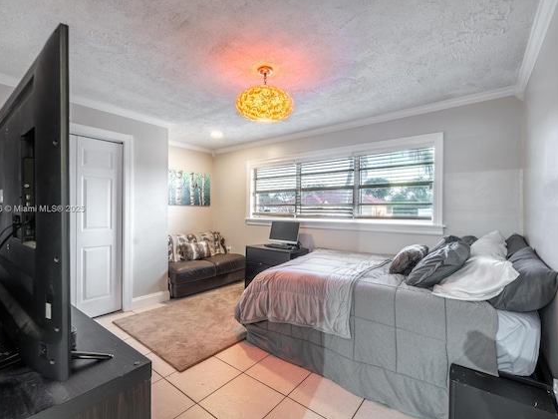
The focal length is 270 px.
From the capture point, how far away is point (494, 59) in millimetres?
2179

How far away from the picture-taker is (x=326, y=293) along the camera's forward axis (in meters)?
2.10

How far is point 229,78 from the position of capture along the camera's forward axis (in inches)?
96.0

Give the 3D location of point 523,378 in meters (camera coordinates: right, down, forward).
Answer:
(1.30, 0.90, 1.46)

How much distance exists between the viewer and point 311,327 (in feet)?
7.07

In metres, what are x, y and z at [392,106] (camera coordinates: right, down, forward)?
(1.30, -1.19, 3.14)

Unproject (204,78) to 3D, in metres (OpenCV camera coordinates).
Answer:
(-0.68, -1.19, 2.45)

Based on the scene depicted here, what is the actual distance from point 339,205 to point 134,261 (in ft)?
9.34

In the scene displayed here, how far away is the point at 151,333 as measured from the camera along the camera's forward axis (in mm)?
2713

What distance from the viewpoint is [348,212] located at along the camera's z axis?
3.84 meters

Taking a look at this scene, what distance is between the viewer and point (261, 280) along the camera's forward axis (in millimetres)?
2455

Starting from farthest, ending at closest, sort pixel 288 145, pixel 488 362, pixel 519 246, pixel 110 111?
1. pixel 288 145
2. pixel 110 111
3. pixel 519 246
4. pixel 488 362

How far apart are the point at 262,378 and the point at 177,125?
3.26 metres

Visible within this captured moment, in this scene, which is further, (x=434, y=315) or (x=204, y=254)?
(x=204, y=254)

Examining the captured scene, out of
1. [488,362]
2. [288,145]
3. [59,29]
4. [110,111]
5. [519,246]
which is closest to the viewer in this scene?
[59,29]

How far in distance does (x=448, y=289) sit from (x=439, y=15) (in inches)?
67.4

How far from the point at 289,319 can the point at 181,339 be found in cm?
114

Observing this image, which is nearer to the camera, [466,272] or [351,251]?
[466,272]

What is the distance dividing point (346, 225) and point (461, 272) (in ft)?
6.47

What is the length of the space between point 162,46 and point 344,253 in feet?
9.30

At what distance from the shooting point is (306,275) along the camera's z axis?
2282mm

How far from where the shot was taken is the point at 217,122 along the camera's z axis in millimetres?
3670

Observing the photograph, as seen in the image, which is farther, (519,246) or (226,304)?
(226,304)
